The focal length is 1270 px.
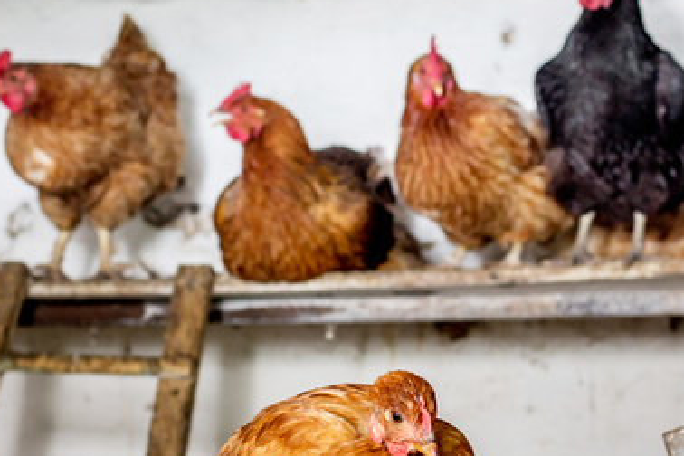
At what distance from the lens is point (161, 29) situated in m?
3.55

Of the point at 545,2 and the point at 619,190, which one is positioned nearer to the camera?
the point at 619,190

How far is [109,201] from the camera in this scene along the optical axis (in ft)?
10.4

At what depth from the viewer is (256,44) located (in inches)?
138

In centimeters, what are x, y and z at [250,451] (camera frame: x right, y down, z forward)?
(-11, 26, 146)

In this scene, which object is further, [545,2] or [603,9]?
[545,2]

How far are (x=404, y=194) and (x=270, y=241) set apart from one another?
13.0 inches

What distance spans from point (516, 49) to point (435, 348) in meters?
0.82

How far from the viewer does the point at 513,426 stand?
334 centimetres

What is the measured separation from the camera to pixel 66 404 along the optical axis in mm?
3547

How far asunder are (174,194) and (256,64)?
0.42m

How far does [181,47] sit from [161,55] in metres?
0.06

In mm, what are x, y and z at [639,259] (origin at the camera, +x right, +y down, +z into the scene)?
(640, 68, 2721)

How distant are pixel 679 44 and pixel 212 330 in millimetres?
1445

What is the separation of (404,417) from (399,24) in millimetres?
2192

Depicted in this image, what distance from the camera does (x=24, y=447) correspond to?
3.54 metres

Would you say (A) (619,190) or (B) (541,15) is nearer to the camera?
(A) (619,190)

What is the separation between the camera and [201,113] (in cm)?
350

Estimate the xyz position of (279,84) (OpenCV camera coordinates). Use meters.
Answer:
(-0.17, -0.39, 3.48)

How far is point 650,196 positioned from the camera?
111 inches

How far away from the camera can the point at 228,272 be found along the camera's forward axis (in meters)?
3.06
